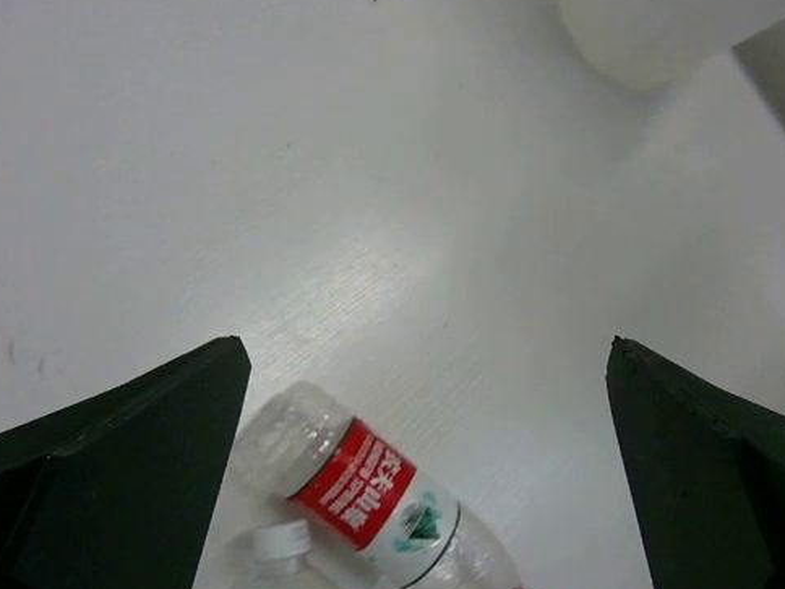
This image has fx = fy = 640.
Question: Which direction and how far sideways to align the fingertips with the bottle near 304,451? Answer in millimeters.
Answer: Left by 73 mm

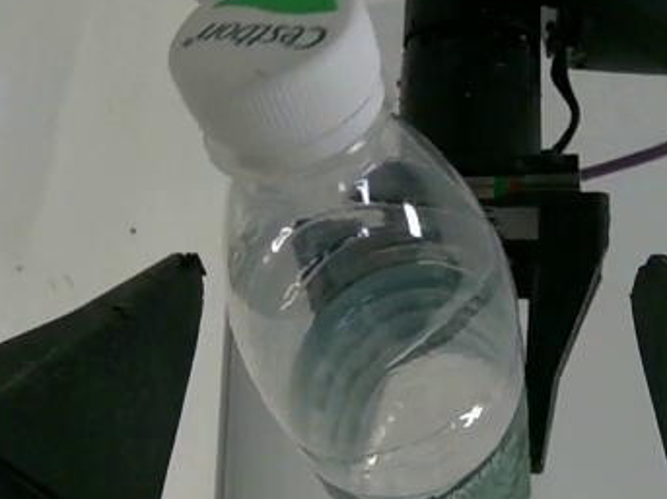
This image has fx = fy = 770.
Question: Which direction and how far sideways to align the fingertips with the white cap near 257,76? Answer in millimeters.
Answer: Left by 22 mm

